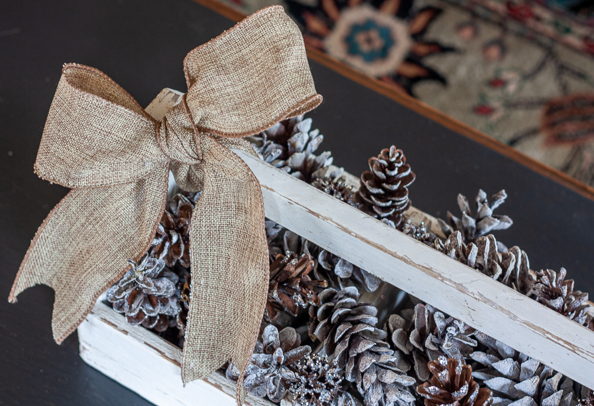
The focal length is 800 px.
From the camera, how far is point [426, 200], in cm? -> 80.5
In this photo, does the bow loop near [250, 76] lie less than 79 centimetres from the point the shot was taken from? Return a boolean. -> True
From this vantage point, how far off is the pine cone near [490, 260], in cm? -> 61.4
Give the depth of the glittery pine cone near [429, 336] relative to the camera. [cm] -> 58.6
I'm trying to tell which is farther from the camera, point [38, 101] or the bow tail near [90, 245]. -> point [38, 101]
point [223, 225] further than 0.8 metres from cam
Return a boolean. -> False
